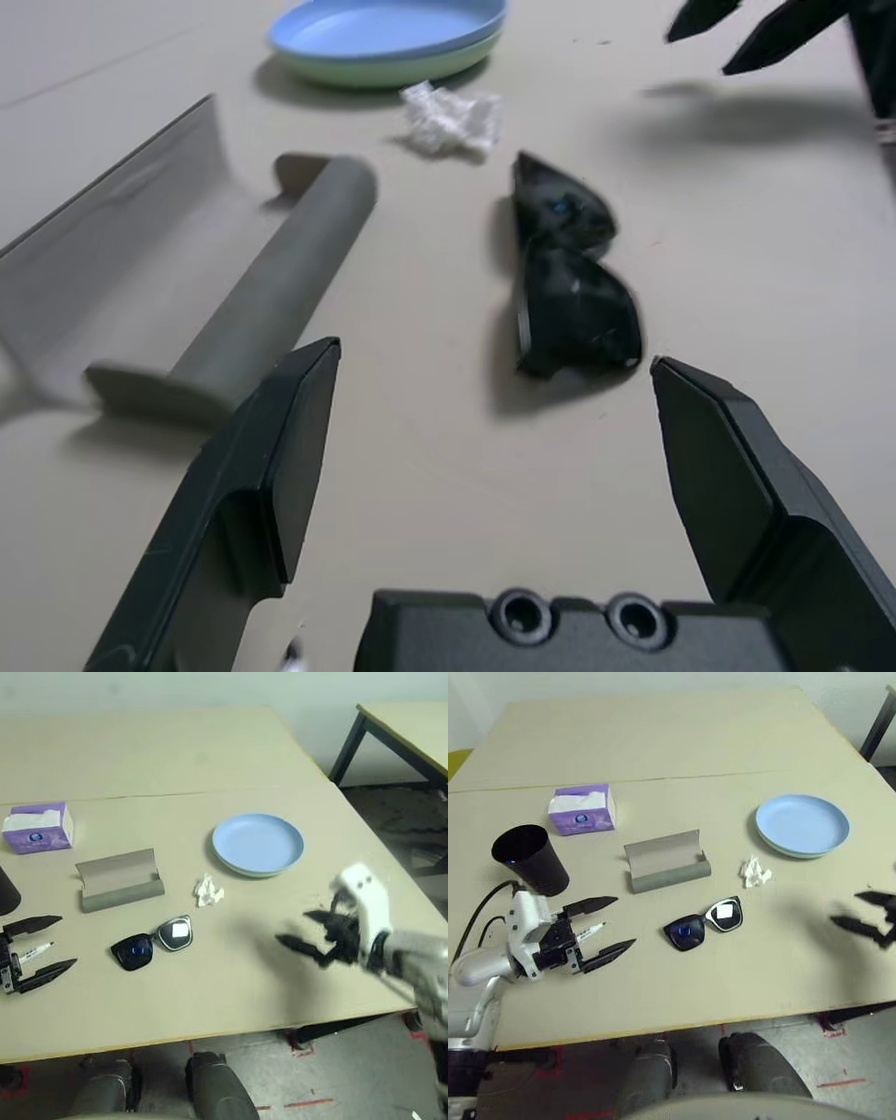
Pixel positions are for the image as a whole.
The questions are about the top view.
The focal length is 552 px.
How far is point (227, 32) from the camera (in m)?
0.51
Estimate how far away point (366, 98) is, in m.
0.40
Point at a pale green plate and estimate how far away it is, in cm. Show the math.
Pixel: (419, 63)
Opposite edges: (296, 71), (484, 57)
Size in the image = √((484 - 296)² + (71 - 57)²) = 189 px
Actual size ≈ 14.2 cm
Distance = focal length × actual size / size in the image = 552 × 14.2 / 189 = 41.5 cm
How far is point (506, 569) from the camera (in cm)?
16.0
